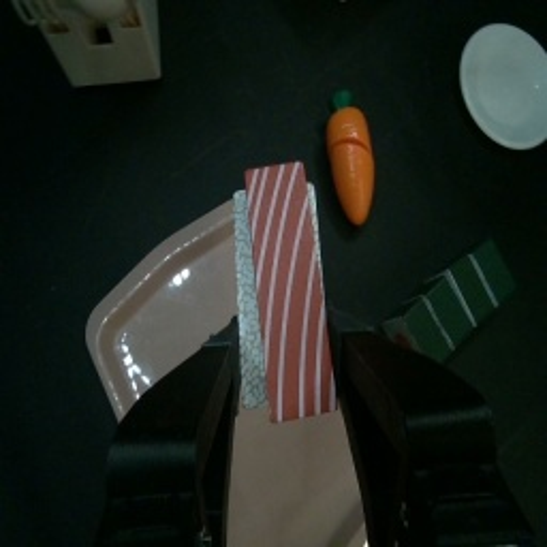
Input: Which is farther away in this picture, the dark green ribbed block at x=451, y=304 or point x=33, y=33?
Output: Point x=33, y=33 is deeper.
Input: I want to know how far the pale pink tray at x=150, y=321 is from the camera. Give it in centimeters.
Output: Estimated at 27.2 centimeters.
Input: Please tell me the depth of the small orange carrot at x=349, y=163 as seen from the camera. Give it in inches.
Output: It's about 10.9 inches away.
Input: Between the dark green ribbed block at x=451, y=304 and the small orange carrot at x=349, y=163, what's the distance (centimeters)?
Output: It comes to 11.5 centimeters.
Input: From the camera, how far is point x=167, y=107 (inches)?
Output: It's 12.2 inches away.
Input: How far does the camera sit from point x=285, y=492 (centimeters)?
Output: Close to 26.0 centimeters.
